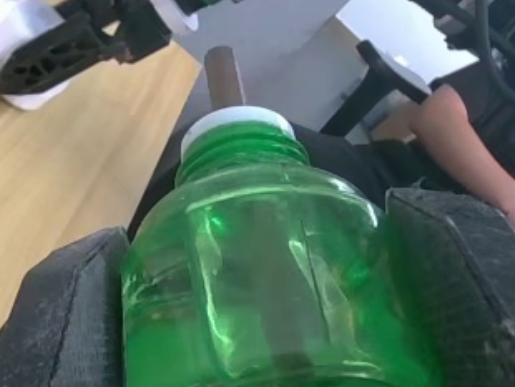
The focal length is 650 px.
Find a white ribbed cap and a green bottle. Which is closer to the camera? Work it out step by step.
White ribbed cap: at (231, 115), depth ≈ 11.6 cm
Green bottle: at (276, 352), depth ≈ 7.2 cm
Comparison: 7.2 < 11.6
Closer: green bottle
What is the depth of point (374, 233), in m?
0.087
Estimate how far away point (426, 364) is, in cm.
7.6
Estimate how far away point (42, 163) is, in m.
0.396
